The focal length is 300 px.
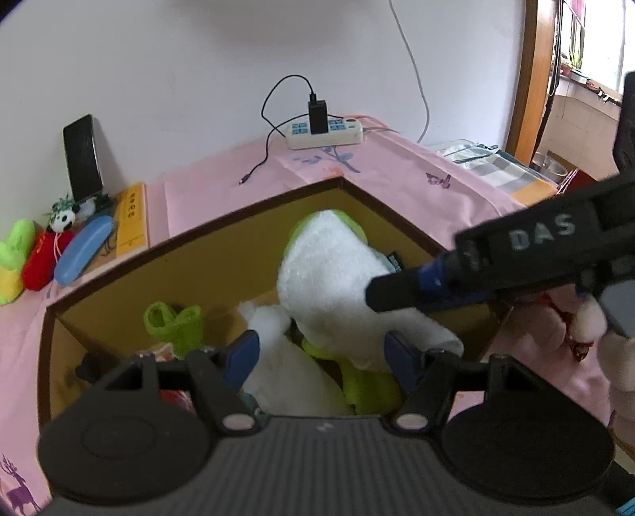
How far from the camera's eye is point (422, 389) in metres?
0.073

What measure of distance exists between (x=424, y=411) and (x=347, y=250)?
14.7 centimetres

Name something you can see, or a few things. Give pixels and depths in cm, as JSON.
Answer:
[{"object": "box", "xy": [222, 226], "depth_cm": 24.7}, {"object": "pink printed tablecloth", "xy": [397, 175], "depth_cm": 50.3}, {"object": "white power strip", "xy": [326, 137], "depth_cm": 58.6}]

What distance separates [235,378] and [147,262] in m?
0.171

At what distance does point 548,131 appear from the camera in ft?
5.753

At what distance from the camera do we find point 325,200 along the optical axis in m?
0.285

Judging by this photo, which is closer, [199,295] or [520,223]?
[520,223]

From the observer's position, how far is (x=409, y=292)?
5.14 inches

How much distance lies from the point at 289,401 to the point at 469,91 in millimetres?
1165

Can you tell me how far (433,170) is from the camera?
50.9 cm

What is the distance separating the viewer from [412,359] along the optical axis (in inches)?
4.04

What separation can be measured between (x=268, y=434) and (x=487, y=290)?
75 mm

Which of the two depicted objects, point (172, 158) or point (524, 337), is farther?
point (172, 158)

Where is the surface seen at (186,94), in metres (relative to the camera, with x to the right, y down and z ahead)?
(-0.285, -0.344, 0.476)

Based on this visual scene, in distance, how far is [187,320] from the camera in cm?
21.4

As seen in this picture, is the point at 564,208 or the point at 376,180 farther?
the point at 376,180

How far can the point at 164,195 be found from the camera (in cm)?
49.6

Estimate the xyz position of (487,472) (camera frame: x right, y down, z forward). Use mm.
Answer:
(30, 40, 39)
